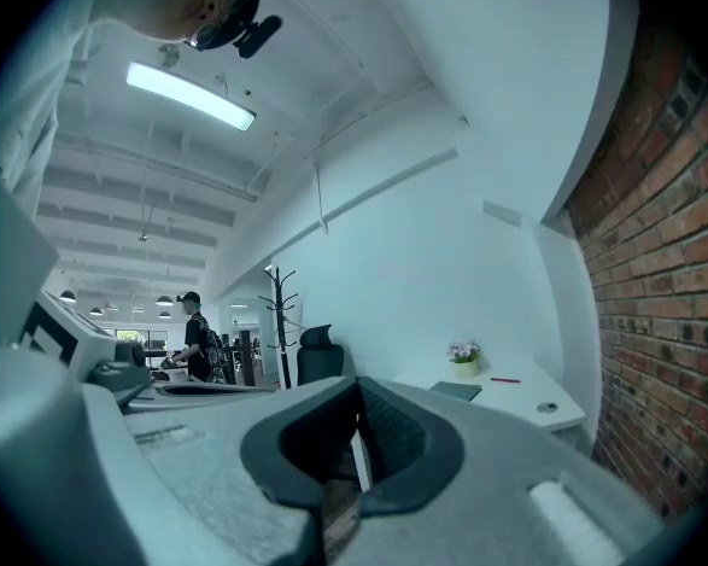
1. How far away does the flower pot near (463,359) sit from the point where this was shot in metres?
0.84
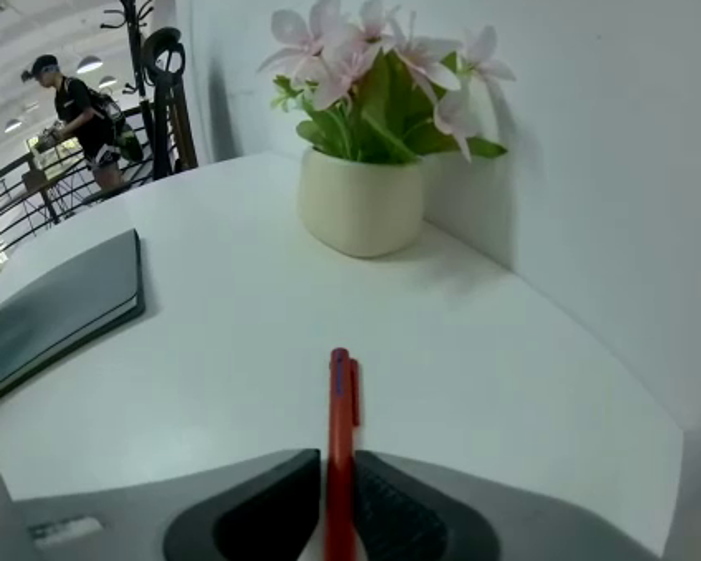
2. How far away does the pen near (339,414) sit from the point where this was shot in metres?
0.11
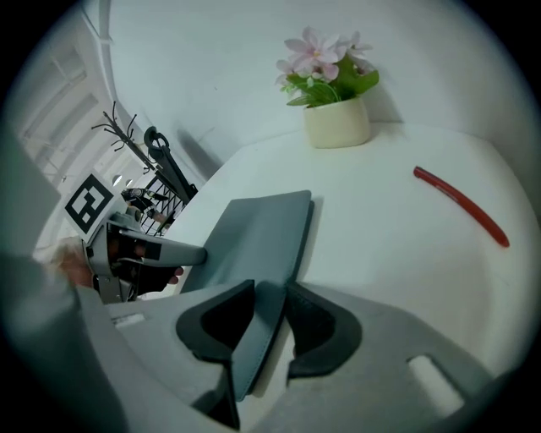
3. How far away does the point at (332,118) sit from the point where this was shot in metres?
0.17
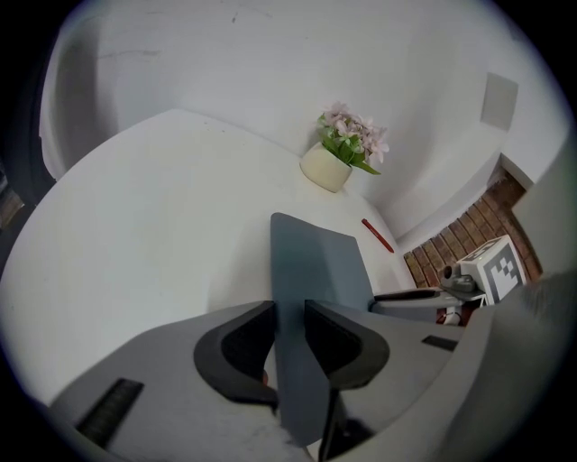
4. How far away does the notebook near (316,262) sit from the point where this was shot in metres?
0.14
